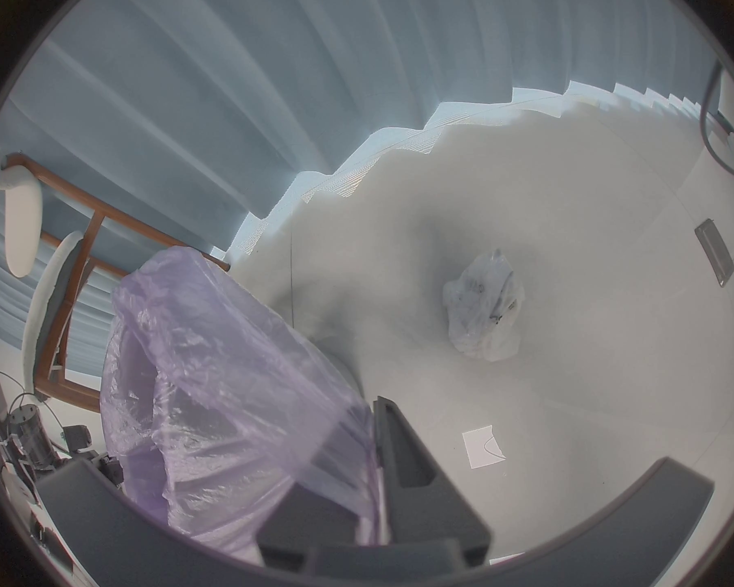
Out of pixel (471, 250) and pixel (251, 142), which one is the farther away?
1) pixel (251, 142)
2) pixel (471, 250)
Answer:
1
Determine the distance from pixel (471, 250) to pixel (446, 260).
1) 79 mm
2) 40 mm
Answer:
2
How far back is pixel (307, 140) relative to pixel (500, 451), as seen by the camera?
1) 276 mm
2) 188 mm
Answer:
2
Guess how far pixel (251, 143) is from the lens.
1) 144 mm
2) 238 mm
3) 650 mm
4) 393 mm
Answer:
4
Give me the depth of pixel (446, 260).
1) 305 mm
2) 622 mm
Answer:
1
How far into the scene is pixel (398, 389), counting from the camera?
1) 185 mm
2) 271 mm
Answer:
2
